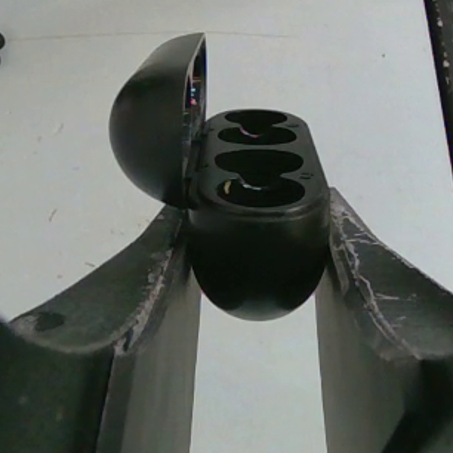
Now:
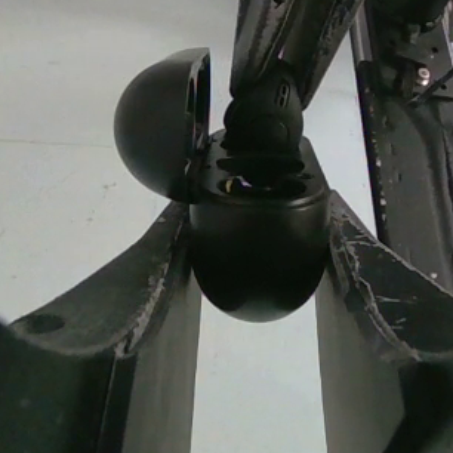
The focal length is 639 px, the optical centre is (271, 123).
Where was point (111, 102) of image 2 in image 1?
out of view
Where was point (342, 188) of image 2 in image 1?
[402, 53]
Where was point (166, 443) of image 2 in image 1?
on the gripper
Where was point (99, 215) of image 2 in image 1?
hidden
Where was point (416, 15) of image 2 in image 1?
out of view
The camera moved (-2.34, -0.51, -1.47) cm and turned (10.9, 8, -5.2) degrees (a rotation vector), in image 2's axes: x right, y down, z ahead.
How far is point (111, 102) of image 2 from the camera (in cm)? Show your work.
In image 1: out of view, so can't triangulate
Depth ~ 44.9 cm
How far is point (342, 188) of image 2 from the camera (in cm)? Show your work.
In image 1: (402, 53)
Lens distortion: small
Corrected for the turn = (402, 53) rotated by (-10.9, -8, 5.2) degrees = (311, 183)
Parallax in x = 311 - 342 = -31 px
Pixels from centre = 311 - 271 = 40 px
Depth = (focal length * move right - pixels from centre * move ahead) / parallax = (639 * (-2.34) - 40 * (-1.47)) / (-31) = (-1495.26 - (-58.8)) / (-31) = -1436.46 / (-31) = 46.3 cm
